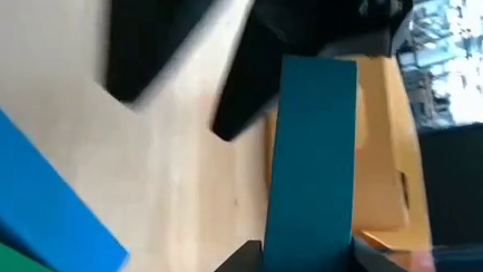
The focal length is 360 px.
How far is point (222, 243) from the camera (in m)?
0.261
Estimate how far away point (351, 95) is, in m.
0.110
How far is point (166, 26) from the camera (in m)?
0.076
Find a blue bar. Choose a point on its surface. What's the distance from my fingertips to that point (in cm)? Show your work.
Where the fingertips would meet: at (300, 249), depth ~ 10.9 cm
Blue bar: at (308, 227), depth ~ 10.1 cm
Forward = object depth - fingertip depth = 10.1 - 10.9 = -0.8 cm
Right of the fingertips ~ 0.2 cm
Down from the fingertips ~ -0.7 cm
Total distance = sqrt(forward**2 + right**2 + down**2) = sqrt((-0.8)**2 + 0.2**2 + (-0.7)**2) = 1.1 cm
